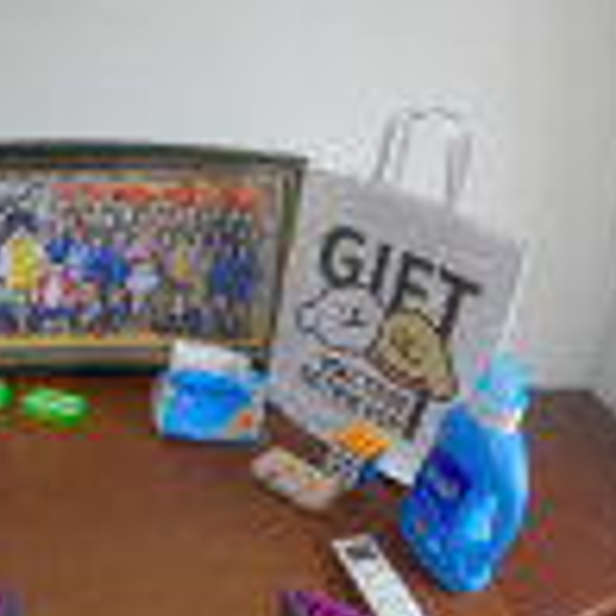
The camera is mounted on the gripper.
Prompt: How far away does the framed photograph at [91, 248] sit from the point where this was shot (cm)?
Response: 75 centimeters

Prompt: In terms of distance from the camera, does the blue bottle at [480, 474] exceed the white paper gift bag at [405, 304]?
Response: no

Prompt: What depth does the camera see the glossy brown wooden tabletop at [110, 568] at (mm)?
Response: 471 millimeters

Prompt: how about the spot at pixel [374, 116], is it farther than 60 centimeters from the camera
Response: yes

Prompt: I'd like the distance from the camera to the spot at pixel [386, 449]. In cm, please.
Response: 71 centimeters

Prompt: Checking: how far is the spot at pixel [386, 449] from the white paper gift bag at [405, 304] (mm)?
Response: 191 millimeters

